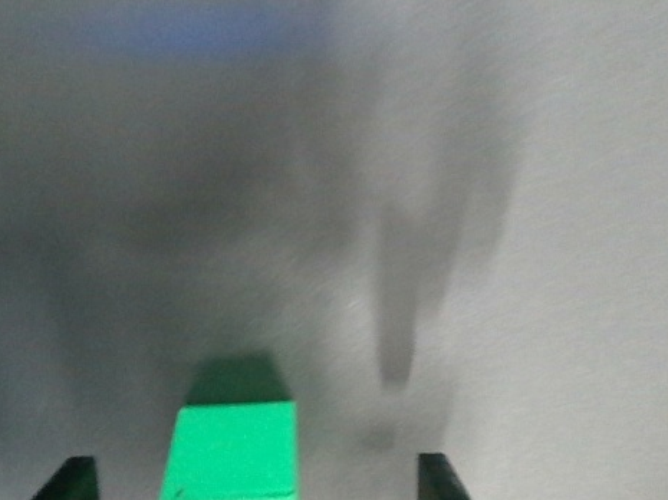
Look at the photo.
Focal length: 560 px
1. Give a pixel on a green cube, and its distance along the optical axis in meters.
[233, 490], 0.138 m
